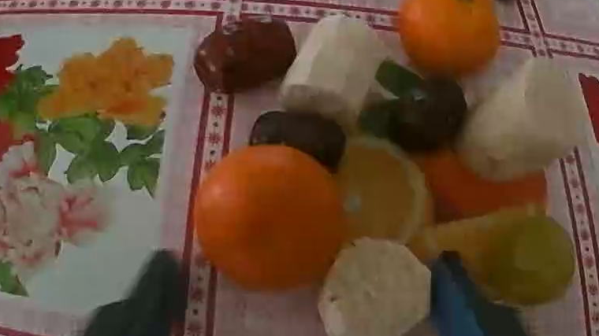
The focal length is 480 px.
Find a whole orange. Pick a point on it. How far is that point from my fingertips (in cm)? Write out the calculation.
Where the fingertips would meet: at (302, 258), depth: about 13.1 cm
Whole orange: at (269, 218), depth: about 10.3 cm
Ahead = object depth - fingertip depth = 10.3 - 13.1 = -2.8 cm
Right of the fingertips: about -0.7 cm
Down from the fingertips: about -1.6 cm
Straight-line distance = sqrt(ahead^2 + right^2 + down^2) = sqrt((-2.8)^2 + (-0.7)^2 + (-1.6)^2) = 3.3 cm
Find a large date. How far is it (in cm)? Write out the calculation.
Location: (245, 54)
Opposite edges: (196, 73), (292, 36)
Span in the image = sqrt((292 - 196)^2 + (73 - 36)^2) = 103 px
True span: about 3.1 cm
Distance from the camera = focal length * true span / span in the image = 480 * 3.1 / 103 = 14.4 cm
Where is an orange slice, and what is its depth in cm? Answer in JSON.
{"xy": [381, 194], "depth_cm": 14.0}
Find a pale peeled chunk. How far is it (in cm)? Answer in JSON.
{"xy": [373, 306], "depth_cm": 10.1}
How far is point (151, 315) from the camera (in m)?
0.088
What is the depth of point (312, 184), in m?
0.107
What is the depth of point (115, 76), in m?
0.150
